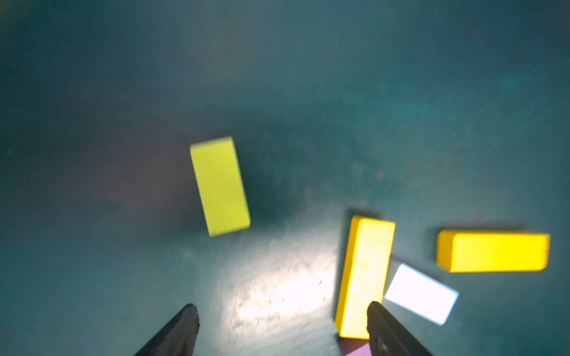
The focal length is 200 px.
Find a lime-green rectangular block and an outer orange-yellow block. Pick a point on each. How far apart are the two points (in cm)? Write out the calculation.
Lime-green rectangular block: pixel (214, 157), depth ≈ 13.8 cm
Outer orange-yellow block: pixel (371, 236), depth ≈ 15.8 cm
Gap in the image plane ≈ 13.0 cm
Depth gap = 15.8 - 13.8 = 2.0 cm
Straight-line distance = √(gap in the image plane² + depth gap²) = √(13.0² + 2.0²) = 13.2 cm
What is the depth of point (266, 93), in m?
0.155
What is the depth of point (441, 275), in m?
0.182
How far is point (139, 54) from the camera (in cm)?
14.4
